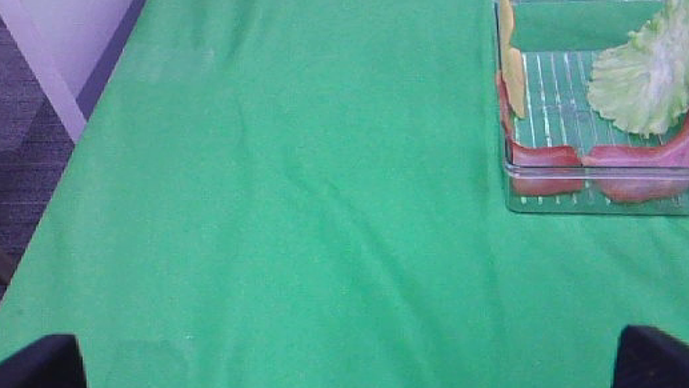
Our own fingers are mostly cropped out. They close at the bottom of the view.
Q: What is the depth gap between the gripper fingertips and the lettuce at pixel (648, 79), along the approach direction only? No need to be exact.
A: approx. 374 millimetres
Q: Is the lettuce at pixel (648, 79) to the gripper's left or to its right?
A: right
